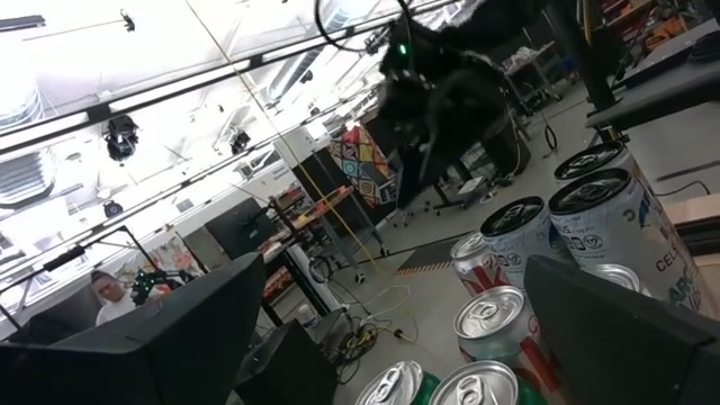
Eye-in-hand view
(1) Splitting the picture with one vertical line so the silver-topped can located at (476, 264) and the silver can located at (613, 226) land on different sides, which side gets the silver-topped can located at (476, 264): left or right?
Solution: left
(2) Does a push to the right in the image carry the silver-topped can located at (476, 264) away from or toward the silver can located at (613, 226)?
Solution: toward
